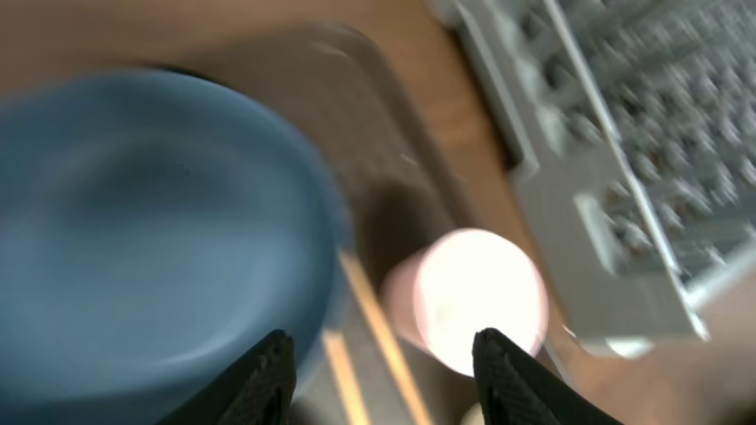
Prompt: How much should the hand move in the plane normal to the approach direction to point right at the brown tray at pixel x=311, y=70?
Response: left 5.3 centimetres; up 4.2 centimetres

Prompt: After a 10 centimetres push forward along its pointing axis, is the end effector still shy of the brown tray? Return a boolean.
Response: true

